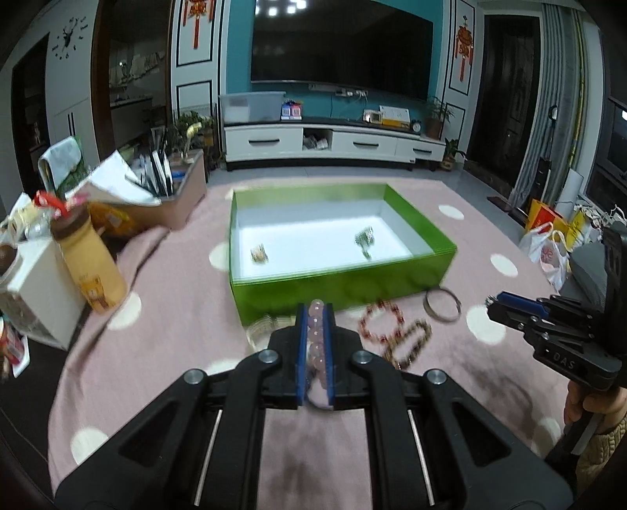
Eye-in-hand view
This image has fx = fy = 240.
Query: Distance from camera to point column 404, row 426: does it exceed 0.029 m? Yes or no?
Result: yes
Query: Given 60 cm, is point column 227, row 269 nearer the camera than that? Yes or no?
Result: yes
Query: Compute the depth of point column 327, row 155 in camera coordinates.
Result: approximately 186.2 cm
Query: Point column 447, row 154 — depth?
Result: approximately 222.0 cm
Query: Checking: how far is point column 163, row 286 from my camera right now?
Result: approximately 28.4 cm
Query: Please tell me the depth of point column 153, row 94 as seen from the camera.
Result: approximately 251.3 cm
